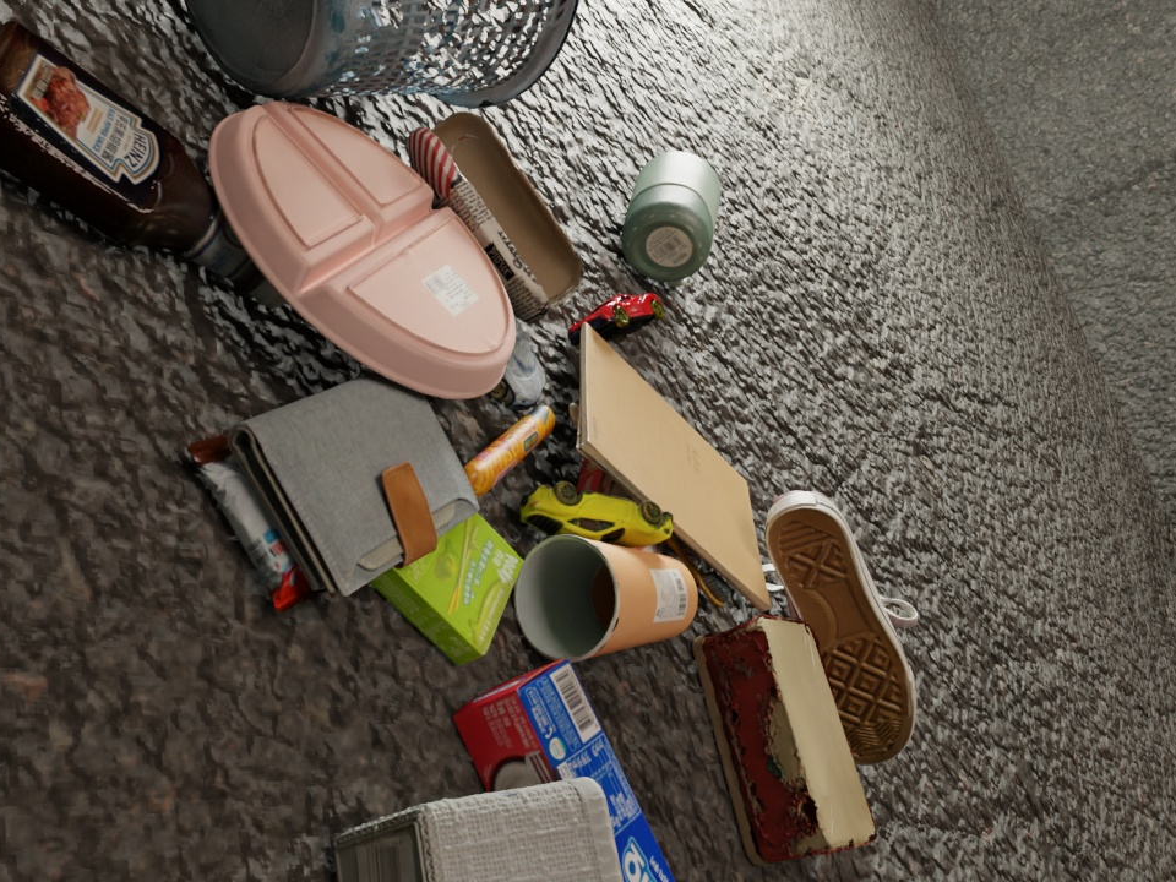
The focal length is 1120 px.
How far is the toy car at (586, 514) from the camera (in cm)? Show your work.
Edge pixels: (523, 502), (673, 527)
Physical span ≈ 10.2 cm
Span in the image = √((673 − 523)² + (527 − 502)²) = 152 px
Distance = focal length × physical span ÷ span in the image = 1120 × 10.2 ÷ 152 = 75.2 cm
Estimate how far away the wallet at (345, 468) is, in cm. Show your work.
Edge pixels: (311, 394), (405, 563)
Physical span ≈ 10.4 cm
Span in the image = √((405 − 311)² + (563 − 394)²) = 193 px
Distance = focal length × physical span ÷ span in the image = 1120 × 10.4 ÷ 193 = 60.4 cm
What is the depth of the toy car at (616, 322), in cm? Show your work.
Edge pixels: (569, 338), (659, 297)
Physical span ≈ 8.0 cm
Span in the image = √((659 − 569)² + (338 − 297)²) = 99 px
Distance = focal length × physical span ÷ span in the image = 1120 × 8.0 ÷ 99 = 90.5 cm
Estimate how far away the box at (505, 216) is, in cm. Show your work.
Edge pixels: (437, 124), (561, 301)
Physical span ≈ 15.8 cm
Span in the image = √((561 − 437)² + (301 − 124)²) = 216 px
Distance = focal length × physical span ÷ span in the image = 1120 × 15.8 ÷ 216 = 81.9 cm
